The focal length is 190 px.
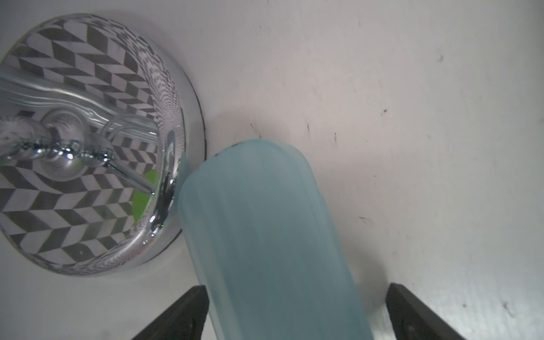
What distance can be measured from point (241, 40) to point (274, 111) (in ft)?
0.156

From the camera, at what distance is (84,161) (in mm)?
108

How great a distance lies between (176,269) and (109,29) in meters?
0.140

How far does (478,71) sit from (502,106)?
19mm

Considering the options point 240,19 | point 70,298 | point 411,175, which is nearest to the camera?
point 411,175

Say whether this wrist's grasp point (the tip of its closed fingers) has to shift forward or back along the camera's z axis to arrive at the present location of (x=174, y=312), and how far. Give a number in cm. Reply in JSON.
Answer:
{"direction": "back", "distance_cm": 2.3}

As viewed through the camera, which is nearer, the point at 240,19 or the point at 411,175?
the point at 411,175

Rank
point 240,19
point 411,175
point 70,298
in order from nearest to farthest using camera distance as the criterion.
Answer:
point 411,175 < point 240,19 < point 70,298

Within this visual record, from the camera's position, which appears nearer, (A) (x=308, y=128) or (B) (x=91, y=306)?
(A) (x=308, y=128)

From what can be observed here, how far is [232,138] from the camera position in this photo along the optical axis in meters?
0.115

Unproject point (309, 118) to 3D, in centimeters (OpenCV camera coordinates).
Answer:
(1.6, -3.0, 10.6)

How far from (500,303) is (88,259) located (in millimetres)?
214

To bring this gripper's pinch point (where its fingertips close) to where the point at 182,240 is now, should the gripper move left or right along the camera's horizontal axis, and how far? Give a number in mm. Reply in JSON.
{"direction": "left", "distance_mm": 63}

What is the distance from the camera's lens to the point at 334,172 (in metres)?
0.103

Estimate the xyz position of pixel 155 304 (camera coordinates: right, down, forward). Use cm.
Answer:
(-8.2, 7.8, 12.4)

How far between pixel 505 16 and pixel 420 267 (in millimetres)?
119

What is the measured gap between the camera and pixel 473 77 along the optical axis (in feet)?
0.299

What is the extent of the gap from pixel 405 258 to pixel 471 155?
0.184 feet

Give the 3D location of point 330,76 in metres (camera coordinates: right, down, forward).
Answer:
(0.027, -0.051, 0.104)

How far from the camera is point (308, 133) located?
106 millimetres

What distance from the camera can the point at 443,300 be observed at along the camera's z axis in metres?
0.094

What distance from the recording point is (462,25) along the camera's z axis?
0.092 m

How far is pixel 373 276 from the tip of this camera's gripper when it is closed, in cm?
4.8

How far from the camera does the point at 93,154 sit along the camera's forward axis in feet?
0.362

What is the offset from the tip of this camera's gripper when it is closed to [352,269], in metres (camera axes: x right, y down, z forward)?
(0.038, -0.004, 0.007)

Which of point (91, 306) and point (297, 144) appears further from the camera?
point (91, 306)

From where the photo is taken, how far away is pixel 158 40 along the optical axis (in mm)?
127
